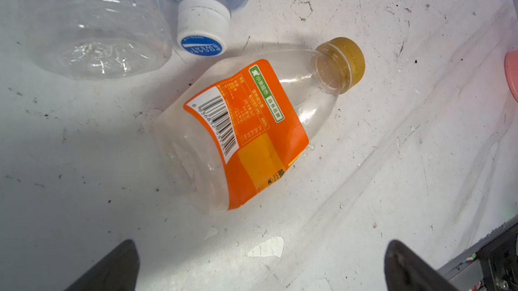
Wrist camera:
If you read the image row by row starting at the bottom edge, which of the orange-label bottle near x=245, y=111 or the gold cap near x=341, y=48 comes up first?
the orange-label bottle
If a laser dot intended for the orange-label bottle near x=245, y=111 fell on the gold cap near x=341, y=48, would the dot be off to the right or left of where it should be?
right
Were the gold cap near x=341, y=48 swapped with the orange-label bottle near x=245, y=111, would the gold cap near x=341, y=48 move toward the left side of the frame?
yes
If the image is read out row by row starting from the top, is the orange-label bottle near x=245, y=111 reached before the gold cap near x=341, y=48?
no
